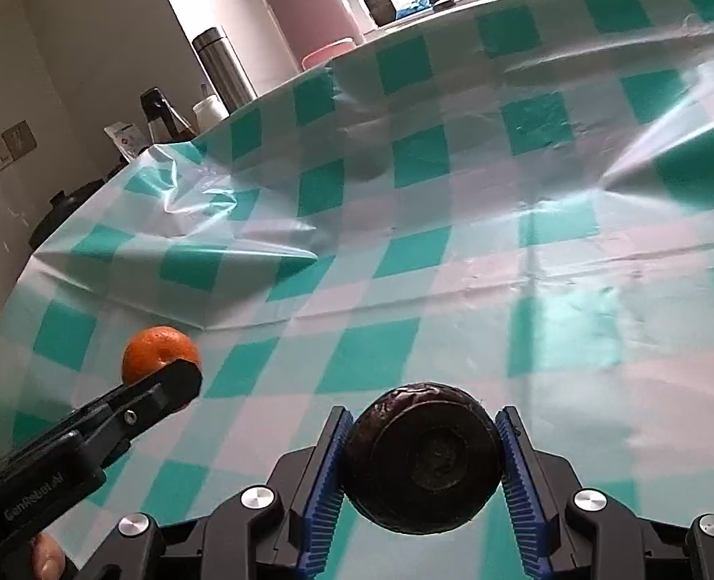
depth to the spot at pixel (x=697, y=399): 12.2 centimeters
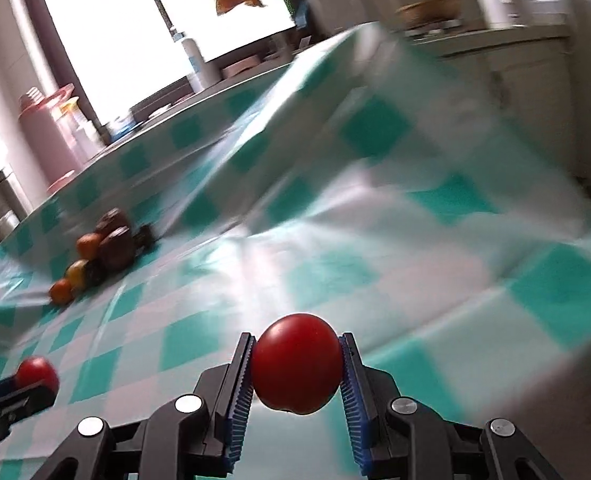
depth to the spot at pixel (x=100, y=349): 27.6 centimeters
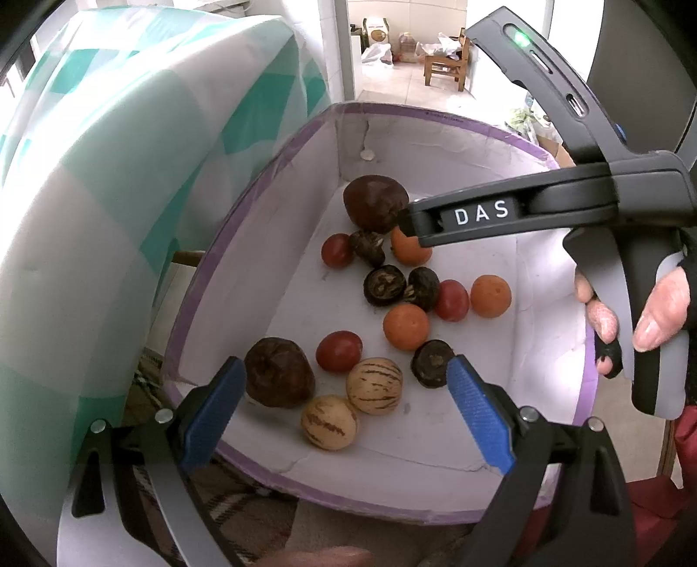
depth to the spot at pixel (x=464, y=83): 146.2 centimeters
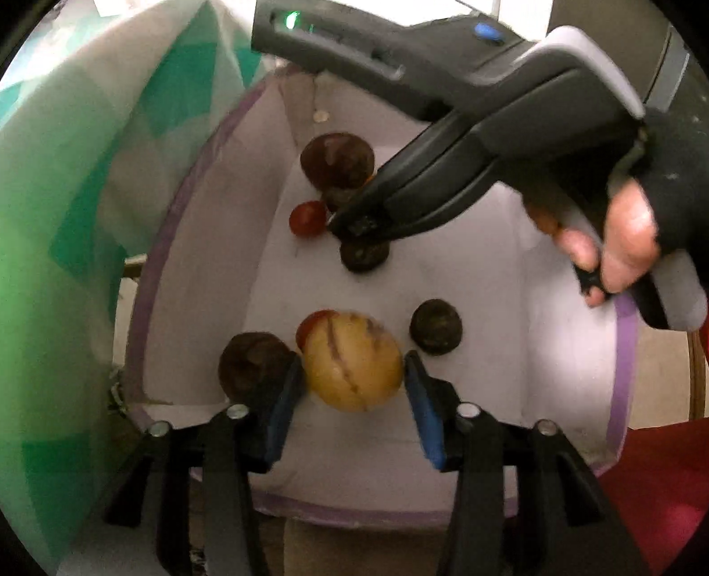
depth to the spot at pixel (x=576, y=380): 12.8 centimeters
